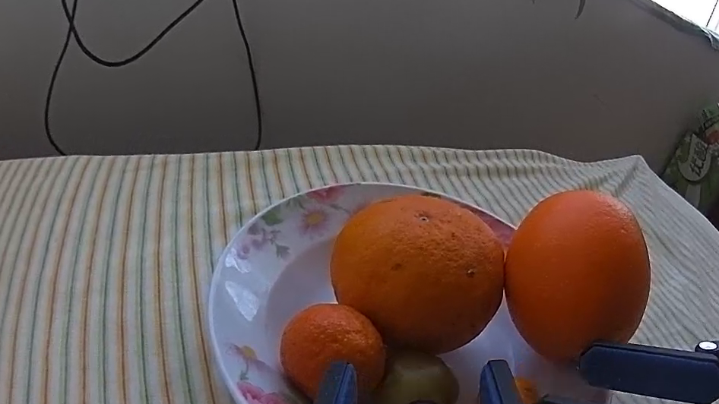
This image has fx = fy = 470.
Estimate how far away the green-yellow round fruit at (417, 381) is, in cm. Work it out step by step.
Real span ≈ 2.9 cm
Endpoints: (381, 385), (456, 377)
Apparent span = √((456 − 381)² + (385 − 377)²) = 75 px
Depth = focal length × real span ÷ apparent span = 470 × 2.9 ÷ 75 = 18.2 cm
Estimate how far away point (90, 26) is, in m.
0.326
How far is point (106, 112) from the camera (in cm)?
39.3
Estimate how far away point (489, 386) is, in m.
0.108
